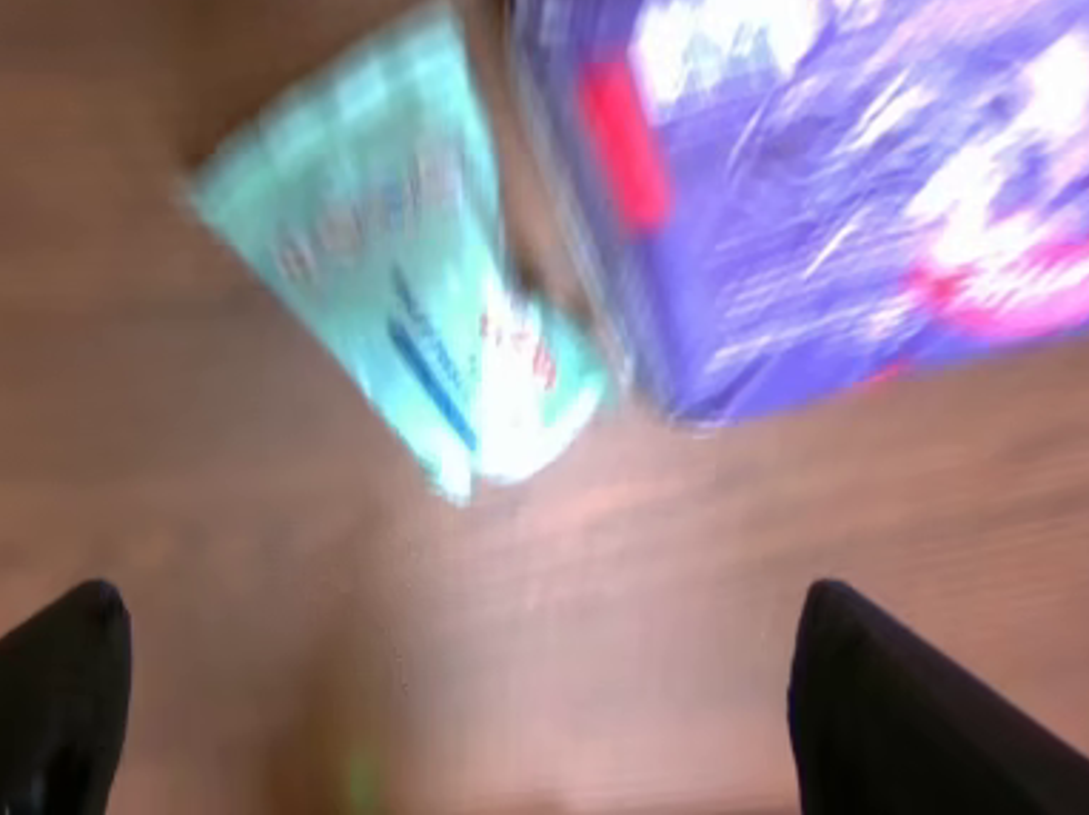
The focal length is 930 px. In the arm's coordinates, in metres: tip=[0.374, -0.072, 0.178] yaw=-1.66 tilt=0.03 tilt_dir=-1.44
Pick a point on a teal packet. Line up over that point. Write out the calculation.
Teal packet: at (349, 192)
Going straight down, the gripper lands at: (425, 152)
Gap right in the image ≈ -0.021 m
Gap up in the image ≈ -0.012 m
Image right, in the arm's axes = (cos(yaw), sin(yaw)) = (cos(-1.66), sin(-1.66)) = (-0.089, -0.996)
Image up, in the arm's axes = (-sin(yaw), cos(yaw)) = (0.996, -0.089)
Move = gap right · image right + gap up · image up = -0.021 · (-0.089, -0.996) + (-0.012) · (0.996, -0.089) = (-0.010, 0.022) m
Goal = tip + move = (0.374, -0.072) + (-0.010, 0.022) = (0.364, -0.050) m
Distance to move = √((-0.010)² + 0.022²) = 0.024 m
Lined up before moving (within 0.02 m)? 0.024 ≥ 0.02, so no
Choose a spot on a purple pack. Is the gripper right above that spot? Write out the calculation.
Purple pack: at (862, 86)
Going straight down, the gripper lands at: (425, 152)
Gap right in the image ≈ 0.097 m
Gap up in the image ≈ 0.027 m
Image right, in the arm's axes = (cos(yaw), sin(yaw)) = (cos(-1.66), sin(-1.66)) = (-0.089, -0.996)
Image up, in the arm's axes = (-sin(yaw), cos(yaw)) = (0.996, -0.089)
Move = gap right · image right + gap up · image up = 0.097 · (-0.089, -0.996) + 0.027 · (0.996, -0.089) = (0.018, -0.099) m
Goal = tip + move = (0.374, -0.072) + (0.018, -0.099) = (0.392, -0.171) m
Distance to move = √(0.018² + (-0.099)²) = 0.101 m
Lined up (within 0.02 m)? 0.101 ≥ 0.02, so no
